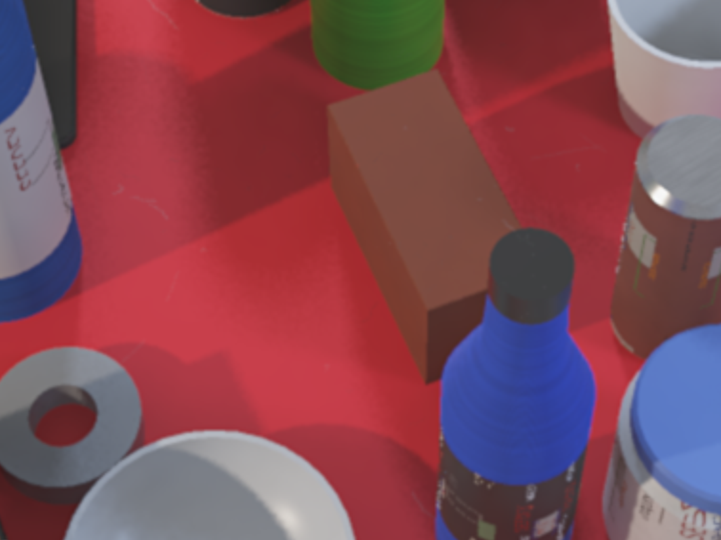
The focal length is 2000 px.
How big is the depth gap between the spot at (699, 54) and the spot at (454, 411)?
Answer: 26.1 cm.
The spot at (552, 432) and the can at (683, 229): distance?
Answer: 12.8 cm.
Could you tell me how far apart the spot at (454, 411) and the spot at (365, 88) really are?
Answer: 29.8 cm.
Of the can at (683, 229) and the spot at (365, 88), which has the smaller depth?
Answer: The can at (683, 229).
